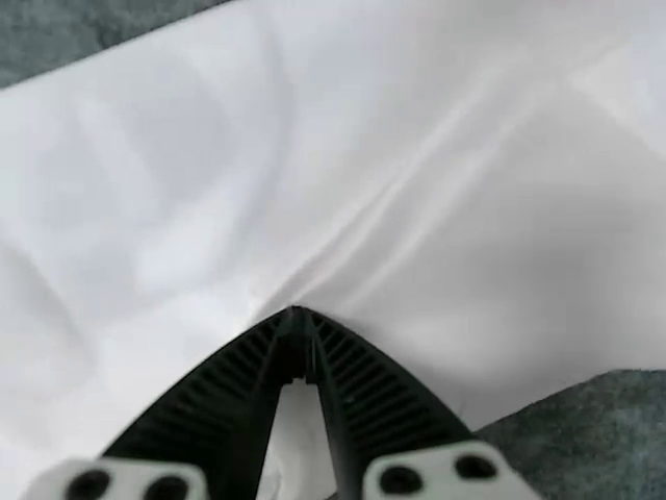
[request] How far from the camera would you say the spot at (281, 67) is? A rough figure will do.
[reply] Approximately 0.12 m
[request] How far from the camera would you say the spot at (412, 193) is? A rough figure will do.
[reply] Approximately 0.13 m
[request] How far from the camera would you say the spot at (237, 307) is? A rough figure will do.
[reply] Approximately 0.13 m
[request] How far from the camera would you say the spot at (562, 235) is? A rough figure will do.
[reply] Approximately 0.13 m
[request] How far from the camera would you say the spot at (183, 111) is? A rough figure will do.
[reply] Approximately 0.12 m
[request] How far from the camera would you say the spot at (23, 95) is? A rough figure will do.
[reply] Approximately 0.12 m
